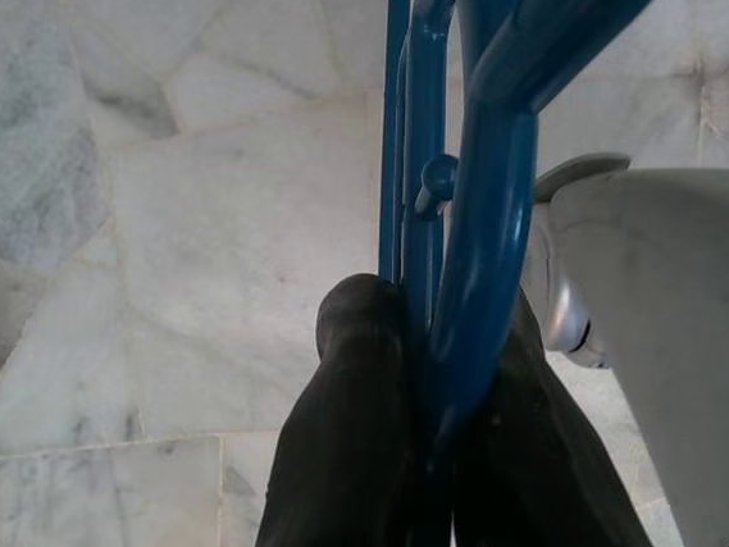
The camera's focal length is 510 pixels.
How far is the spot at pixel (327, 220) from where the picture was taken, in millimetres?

668

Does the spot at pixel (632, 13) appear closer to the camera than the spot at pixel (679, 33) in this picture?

Yes

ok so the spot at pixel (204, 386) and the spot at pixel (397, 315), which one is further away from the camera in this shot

spot at pixel (204, 386)

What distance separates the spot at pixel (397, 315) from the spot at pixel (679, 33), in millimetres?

683

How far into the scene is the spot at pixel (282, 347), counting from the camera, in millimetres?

717

